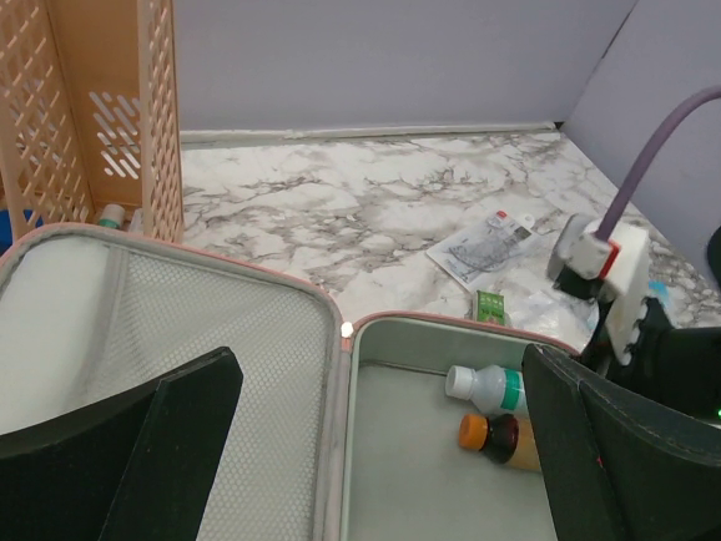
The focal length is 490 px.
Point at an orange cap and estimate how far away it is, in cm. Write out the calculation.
Pixel: (472, 435)
Edge pixels: (471, 449), (475, 416)
Span in pixels = √((475 - 471)² + (449 - 416)²) = 33 px
Real span ≈ 2.9 cm
Distance = focal length · real span / span in pixels = 490 · 2.9 / 33 = 43.1 cm
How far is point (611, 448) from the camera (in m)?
0.090
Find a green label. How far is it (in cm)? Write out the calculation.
Pixel: (512, 406)
Edge pixels: (510, 410), (514, 372)
Span in pixels = √((514 - 510)² + (410 - 372)²) = 38 px
Real span ≈ 3.5 cm
Distance = focal length · real span / span in pixels = 490 · 3.5 / 38 = 45.1 cm
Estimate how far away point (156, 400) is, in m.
0.099
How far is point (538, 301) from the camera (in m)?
0.600
